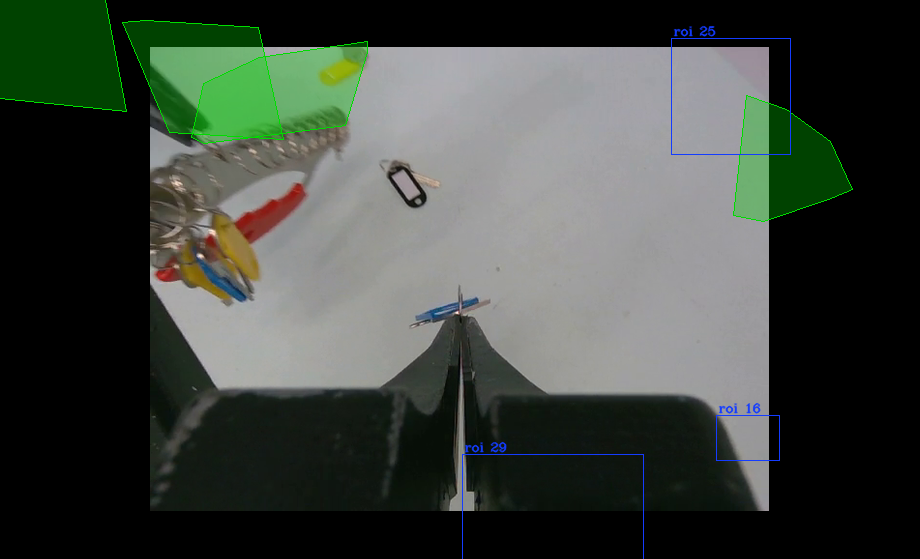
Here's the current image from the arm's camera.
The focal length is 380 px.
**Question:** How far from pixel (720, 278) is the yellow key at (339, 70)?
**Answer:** 45.9 cm.

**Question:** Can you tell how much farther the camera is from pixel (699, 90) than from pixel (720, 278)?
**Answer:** 8.0 cm.

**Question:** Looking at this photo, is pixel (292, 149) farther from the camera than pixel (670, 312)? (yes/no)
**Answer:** No.

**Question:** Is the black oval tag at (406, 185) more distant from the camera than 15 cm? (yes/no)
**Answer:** Yes.

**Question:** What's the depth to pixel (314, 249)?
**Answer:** 33.7 cm.

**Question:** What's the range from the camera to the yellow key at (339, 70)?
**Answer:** 39.6 cm.

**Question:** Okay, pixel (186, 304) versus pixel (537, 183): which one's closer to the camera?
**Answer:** Pixel (186, 304).

